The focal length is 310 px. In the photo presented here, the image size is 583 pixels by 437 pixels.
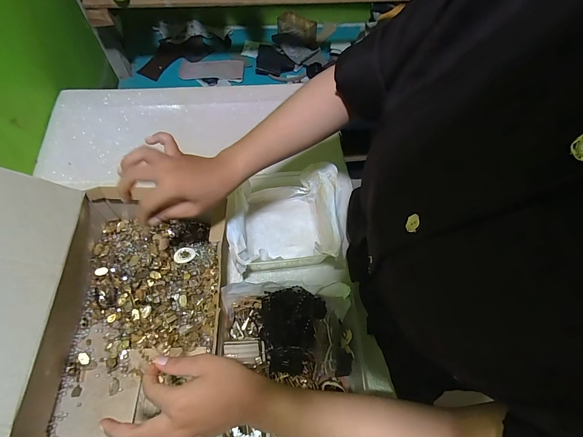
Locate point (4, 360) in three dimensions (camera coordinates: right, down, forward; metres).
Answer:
(-0.310, 0.154, 0.332)

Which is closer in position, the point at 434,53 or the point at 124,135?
the point at 434,53

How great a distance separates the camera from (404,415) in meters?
0.280

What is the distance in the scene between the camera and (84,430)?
39.8cm

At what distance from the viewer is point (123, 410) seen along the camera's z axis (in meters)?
0.412

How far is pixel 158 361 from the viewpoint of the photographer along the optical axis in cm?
32.4

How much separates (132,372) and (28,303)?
0.160 meters

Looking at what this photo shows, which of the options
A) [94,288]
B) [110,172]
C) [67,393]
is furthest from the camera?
[110,172]

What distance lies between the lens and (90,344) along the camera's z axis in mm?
448

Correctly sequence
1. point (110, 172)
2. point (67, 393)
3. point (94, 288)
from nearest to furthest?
point (67, 393) < point (94, 288) < point (110, 172)

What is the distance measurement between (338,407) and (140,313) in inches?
12.56

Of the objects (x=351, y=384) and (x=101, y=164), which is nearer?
(x=351, y=384)

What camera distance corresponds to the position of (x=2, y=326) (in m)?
0.342

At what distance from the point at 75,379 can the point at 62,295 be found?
11.9cm

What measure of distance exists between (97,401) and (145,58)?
89.7 cm

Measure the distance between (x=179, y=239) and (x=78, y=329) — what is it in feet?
0.627

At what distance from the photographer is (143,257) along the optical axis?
1.604 feet

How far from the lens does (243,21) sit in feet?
3.394

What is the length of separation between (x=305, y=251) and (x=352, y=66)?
309 millimetres

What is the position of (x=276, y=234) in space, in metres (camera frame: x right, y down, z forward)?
(-0.028, 0.030, 0.559)

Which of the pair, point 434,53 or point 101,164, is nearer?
point 434,53

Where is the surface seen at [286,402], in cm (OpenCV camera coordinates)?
(-0.4, 17.6, 29.4)

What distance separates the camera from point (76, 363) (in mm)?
432
